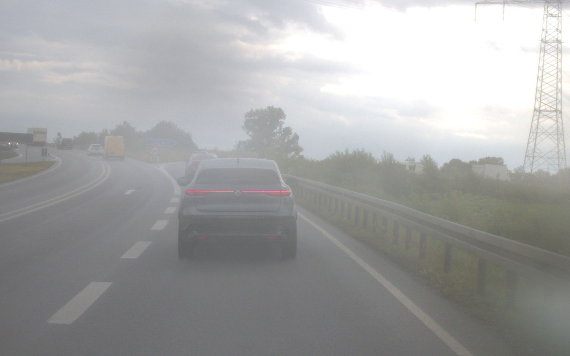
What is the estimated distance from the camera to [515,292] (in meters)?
12.3

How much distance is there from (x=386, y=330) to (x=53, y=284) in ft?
15.5

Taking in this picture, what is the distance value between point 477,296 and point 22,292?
511 centimetres

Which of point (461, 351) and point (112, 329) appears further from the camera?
point (112, 329)

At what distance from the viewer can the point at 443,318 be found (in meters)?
9.89

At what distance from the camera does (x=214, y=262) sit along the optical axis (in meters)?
13.7

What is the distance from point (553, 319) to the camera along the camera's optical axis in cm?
958

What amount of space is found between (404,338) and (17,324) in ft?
11.5

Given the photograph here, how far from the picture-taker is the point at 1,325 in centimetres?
928

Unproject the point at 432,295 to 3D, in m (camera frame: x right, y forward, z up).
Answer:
(1.69, 11.48, -1.35)

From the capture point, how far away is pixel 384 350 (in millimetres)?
8220

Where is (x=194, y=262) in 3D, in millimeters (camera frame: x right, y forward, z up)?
(-1188, 13675, -1172)

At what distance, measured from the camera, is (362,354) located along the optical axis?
792 cm

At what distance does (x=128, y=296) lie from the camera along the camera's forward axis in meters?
11.3

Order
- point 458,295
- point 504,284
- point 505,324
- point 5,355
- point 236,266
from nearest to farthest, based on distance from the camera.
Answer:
point 5,355
point 505,324
point 458,295
point 504,284
point 236,266

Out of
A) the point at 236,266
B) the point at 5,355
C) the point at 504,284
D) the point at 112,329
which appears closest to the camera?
the point at 5,355

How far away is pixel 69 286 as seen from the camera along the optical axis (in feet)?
39.8

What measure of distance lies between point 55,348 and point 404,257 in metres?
8.29

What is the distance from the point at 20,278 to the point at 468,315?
5840mm

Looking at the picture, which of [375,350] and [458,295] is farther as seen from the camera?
[458,295]

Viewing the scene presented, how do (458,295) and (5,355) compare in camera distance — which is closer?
(5,355)

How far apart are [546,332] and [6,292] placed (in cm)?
601

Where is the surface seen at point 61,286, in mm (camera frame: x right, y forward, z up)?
(-2650, 12163, -1336)
